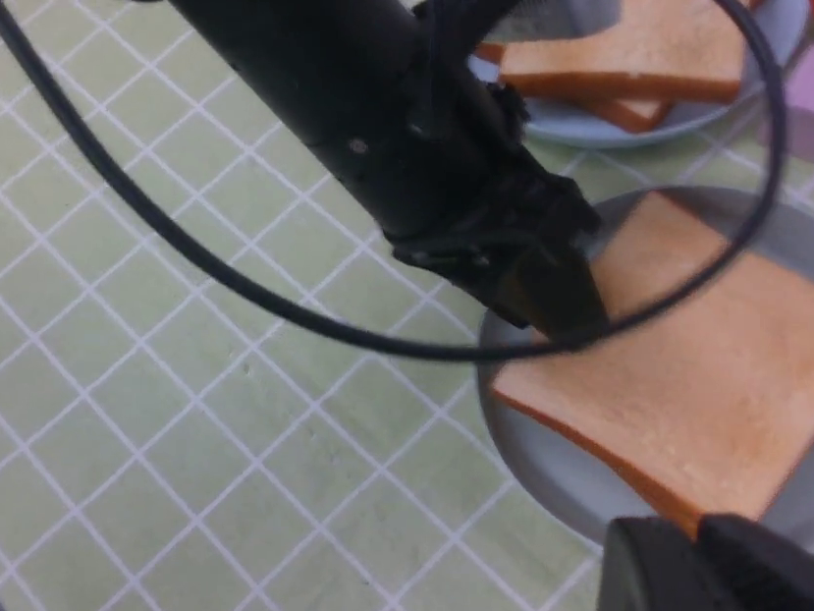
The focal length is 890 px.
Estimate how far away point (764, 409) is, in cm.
35.4
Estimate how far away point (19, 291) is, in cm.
49.8
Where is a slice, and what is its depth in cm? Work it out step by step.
Location: (669, 55)
Endpoints: (506, 48), (745, 52)
Size in the image = √((745 − 506)² + (52 − 48)²) = 239 px
True size ≈ 11.2 cm
Depth = focal length × true size ÷ size in the image = 890 × 11.2 ÷ 239 = 41.7 cm
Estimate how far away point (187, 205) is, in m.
0.499
